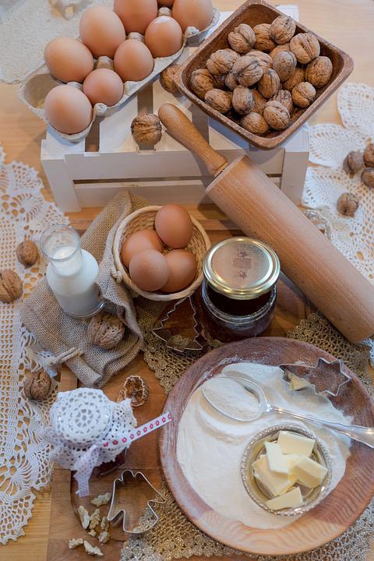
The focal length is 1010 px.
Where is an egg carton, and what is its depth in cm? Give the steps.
Pixel: (48, 82)
Edges: (29, 107), (218, 19)
Apparent size = √((218 - 29)² + (107 - 19)²) = 208 px
Physical size ≈ 25.7 cm
Depth = focal length × physical size / apparent size = 1010 × 25.7 / 208 = 124.8 cm
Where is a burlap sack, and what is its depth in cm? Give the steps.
Pixel: (113, 296)
Edges: (74, 372), (119, 193)
Apparent size = √((119 - 74)² + (372 - 193)²) = 185 px
Physical size ≈ 22.0 cm
Depth = focal length × physical size / apparent size = 1010 × 22.0 / 185 = 120.1 cm
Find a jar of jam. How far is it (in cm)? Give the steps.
Pixel: (239, 288)
Edges: (230, 340), (246, 238)
Apparent size = √((246 - 230)² + (340 - 238)²) = 103 px
Physical size ≈ 11.7 cm
Depth = focal length × physical size / apparent size = 1010 × 11.7 / 103 = 114.7 cm
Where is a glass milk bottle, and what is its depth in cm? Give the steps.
Pixel: (71, 272)
Edges: (54, 226), (86, 317)
Apparent size = √((86 - 54)² + (317 - 226)²) = 96 px
Physical size ≈ 11.1 cm
Depth = focal length × physical size / apparent size = 1010 × 11.1 / 96 = 116.8 cm
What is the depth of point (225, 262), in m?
1.127
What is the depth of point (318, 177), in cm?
133.3
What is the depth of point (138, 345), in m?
1.189
